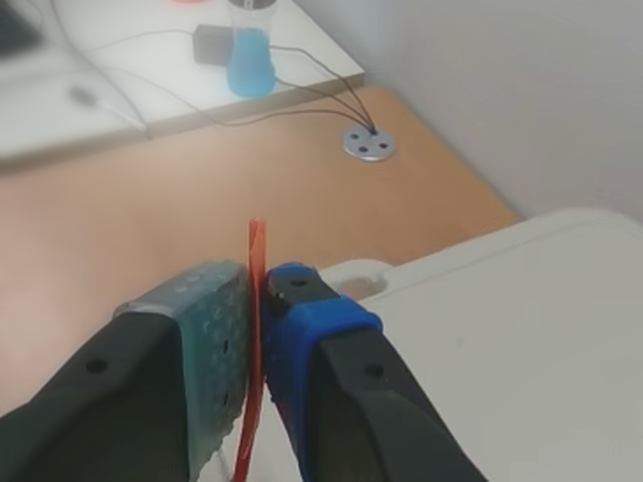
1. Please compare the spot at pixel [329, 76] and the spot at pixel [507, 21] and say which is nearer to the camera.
spot at pixel [507, 21]
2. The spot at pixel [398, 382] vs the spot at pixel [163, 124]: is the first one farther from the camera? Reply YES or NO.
NO
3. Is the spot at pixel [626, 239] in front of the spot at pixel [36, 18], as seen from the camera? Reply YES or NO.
YES
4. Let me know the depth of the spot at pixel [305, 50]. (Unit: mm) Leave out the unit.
1070
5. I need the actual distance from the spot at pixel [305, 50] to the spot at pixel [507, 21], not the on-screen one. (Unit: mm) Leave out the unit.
366
